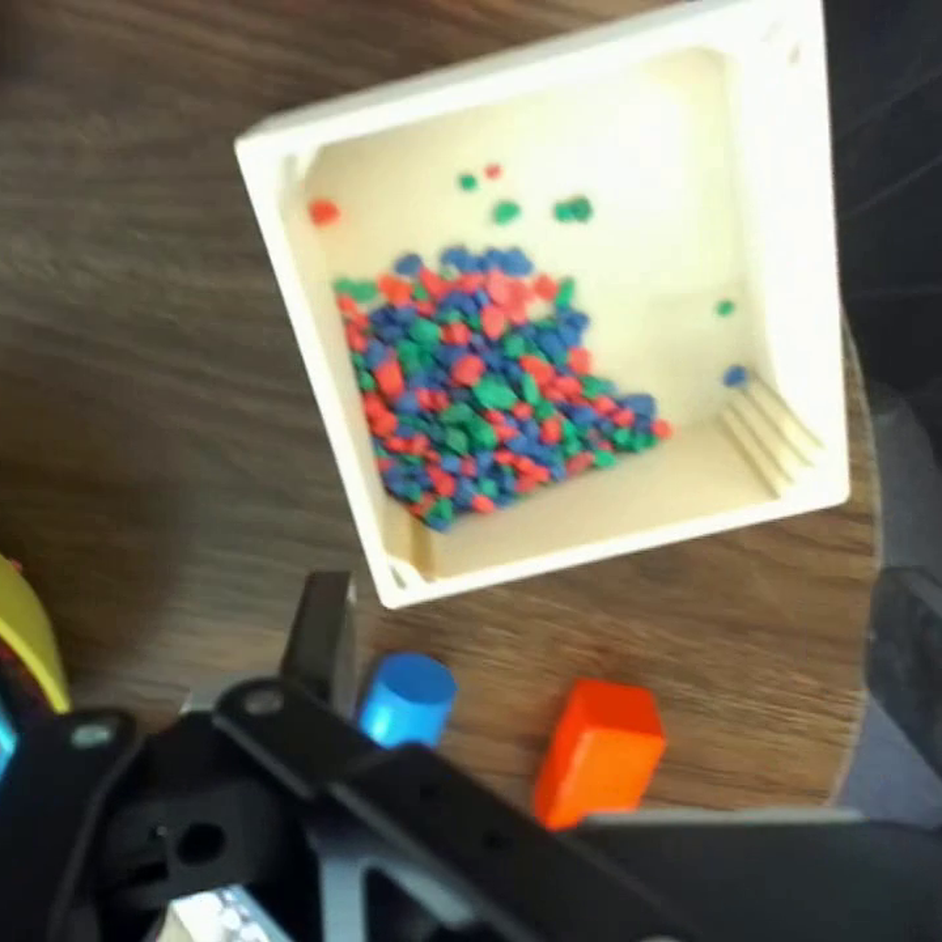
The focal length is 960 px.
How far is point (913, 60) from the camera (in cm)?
125.0
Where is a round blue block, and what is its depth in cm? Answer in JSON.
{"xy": [410, 697], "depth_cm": 33.1}
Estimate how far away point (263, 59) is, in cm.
26.4
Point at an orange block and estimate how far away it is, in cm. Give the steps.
Position in the image: (607, 737)
Edges: (551, 742), (651, 777)
Size in the image = √((651 - 551)² + (777 - 742)²) = 106 px
Actual size ≈ 3.8 cm
Depth = focal length × actual size / size in the image = 960 × 3.8 / 106 = 34.4 cm
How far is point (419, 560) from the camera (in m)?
0.273
